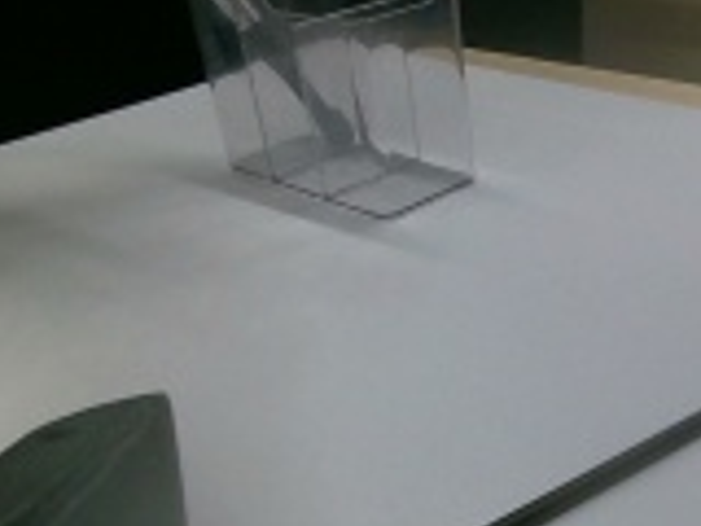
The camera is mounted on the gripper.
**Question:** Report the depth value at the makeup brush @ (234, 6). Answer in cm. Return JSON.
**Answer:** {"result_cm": 44.8}

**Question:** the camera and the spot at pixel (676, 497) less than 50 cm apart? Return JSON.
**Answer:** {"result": true}

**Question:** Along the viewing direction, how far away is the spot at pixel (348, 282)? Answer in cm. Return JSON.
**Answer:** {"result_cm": 37.9}

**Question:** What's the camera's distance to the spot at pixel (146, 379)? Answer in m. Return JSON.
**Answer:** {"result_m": 0.338}

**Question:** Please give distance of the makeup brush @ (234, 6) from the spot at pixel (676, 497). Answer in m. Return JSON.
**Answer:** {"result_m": 0.305}

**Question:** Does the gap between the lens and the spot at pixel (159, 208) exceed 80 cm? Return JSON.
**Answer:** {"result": false}

